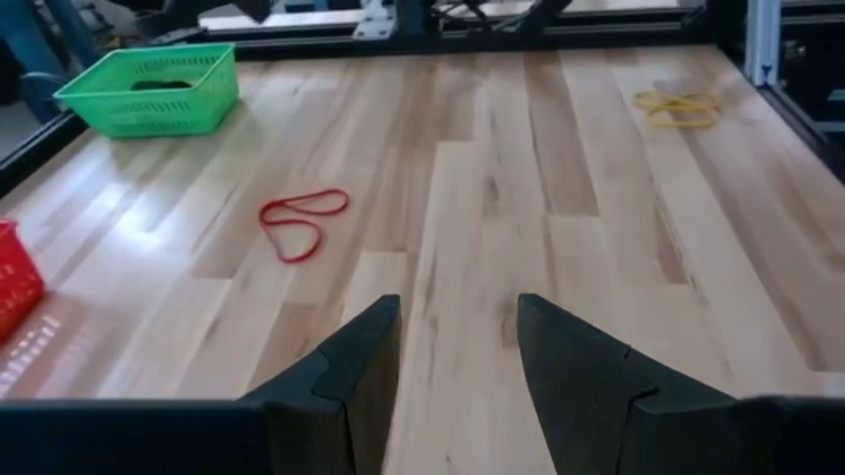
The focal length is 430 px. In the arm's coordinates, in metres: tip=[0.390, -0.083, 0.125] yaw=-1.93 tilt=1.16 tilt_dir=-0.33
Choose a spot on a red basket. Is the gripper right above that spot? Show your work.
Red basket: pixel (21, 283)
Going straight down, the gripper lands: below the picture
Offset right in the picture ≈ -0.299 m
Offset up in the picture ≈ 0.127 m
Picture right, in the arm's axes = (cos(yaw), sin(yaw)) = (cos(-1.93), sin(-1.93)) = (-0.352, -0.936)
Picture up, in the arm's axes = (-sin(yaw), cos(yaw)) = (0.936, -0.352)
Move = offset right × picture right + offset up × picture up = -0.299 × (-0.352, -0.936) + 0.127 × (0.936, -0.352) = (0.224, 0.235) m
Goal = tip + move = (0.390, -0.083) + (0.224, 0.235) = (0.614, 0.152) m
Length of the move = √(0.224² + 0.235²) = 0.325 m
Lined up (within 0.02 m)? 0.325 ≥ 0.02, so no
